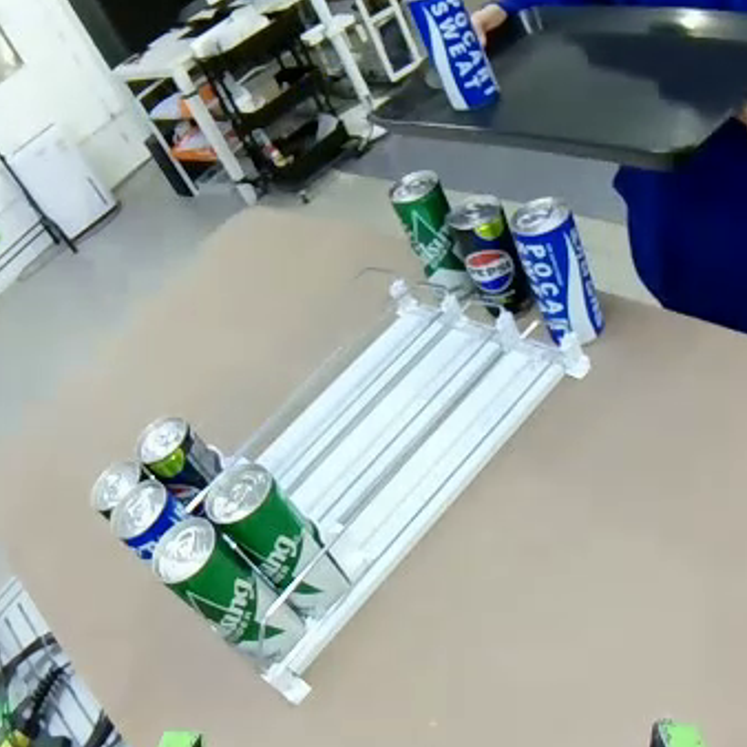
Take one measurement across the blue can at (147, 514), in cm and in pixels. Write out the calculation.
Physical span ≈ 5.1 cm
Endpoints: (124, 543), (168, 490)
Span in the image = sqrt((168 - 124)^2 + (543 - 490)^2) = 69 px
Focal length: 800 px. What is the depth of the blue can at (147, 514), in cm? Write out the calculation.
Distance = focal length * physical span / span in the image = 800 * 5.1 / 69 = 59.1 cm
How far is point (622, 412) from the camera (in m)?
0.647
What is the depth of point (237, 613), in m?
0.546
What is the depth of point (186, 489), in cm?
65.1
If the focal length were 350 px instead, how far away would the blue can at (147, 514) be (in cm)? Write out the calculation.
Distance = focal length * physical span / span in the image = 350 * 5.1 / 69 = 25.9 cm
